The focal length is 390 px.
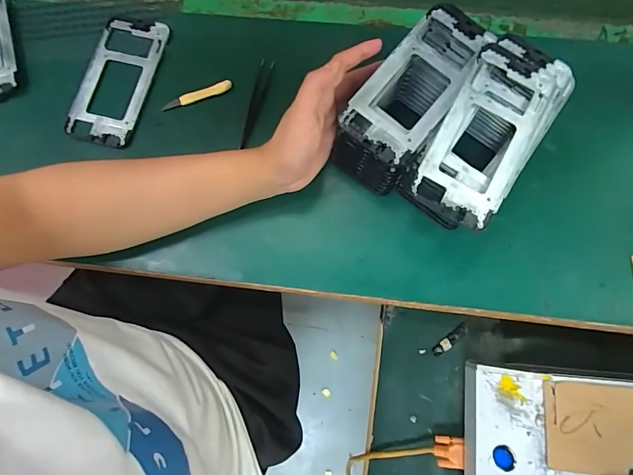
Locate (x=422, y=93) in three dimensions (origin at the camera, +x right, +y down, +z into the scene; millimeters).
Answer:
(110, -150, 405)

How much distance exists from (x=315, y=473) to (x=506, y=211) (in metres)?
0.944

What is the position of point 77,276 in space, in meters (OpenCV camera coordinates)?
(-0.317, 0.052, 0.517)

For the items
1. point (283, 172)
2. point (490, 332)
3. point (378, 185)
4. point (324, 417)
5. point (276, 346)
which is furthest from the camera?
point (324, 417)

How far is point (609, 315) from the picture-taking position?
369 mm

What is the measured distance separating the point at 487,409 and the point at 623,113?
347 mm

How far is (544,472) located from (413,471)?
0.548 feet

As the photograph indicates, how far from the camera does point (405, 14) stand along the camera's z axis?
1.476 ft

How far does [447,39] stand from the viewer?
39.5 cm

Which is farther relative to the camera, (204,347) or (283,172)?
(204,347)

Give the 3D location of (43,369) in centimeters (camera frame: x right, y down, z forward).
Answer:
(-18.2, 8.8, 25.9)

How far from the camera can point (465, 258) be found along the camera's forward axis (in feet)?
1.267

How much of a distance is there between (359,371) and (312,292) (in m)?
0.772

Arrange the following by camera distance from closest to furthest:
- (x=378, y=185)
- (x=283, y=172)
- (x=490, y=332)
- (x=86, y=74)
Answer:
(x=283, y=172) < (x=378, y=185) < (x=86, y=74) < (x=490, y=332)

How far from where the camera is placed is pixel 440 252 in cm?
39.1

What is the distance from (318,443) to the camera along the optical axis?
105.6cm

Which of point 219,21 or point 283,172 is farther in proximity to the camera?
point 219,21

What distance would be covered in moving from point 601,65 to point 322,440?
101.3cm

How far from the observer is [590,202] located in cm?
39.9

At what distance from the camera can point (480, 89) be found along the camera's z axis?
1.134ft

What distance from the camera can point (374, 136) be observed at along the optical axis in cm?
35.2

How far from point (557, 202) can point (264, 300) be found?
1.276 feet

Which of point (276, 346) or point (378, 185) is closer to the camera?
point (378, 185)
